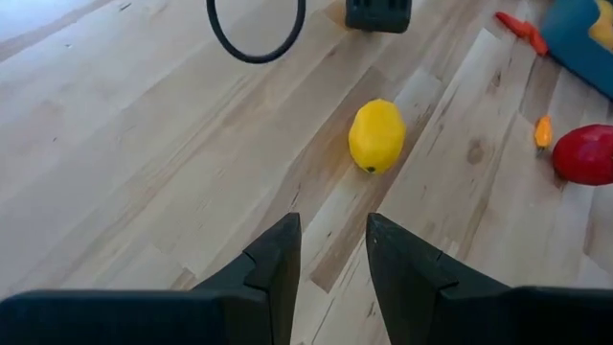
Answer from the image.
Query: To line the red fruit at (584,148) up horizontally with the lemon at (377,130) in the image, which way should it slide, right or left?
A. right B. left
Result: B. left
Query: If a scanner swept across the photo starting from its left edge, which would it reach first, the lemon or the red fruit at (584,148)?
A. the red fruit B. the lemon
Result: B. the lemon
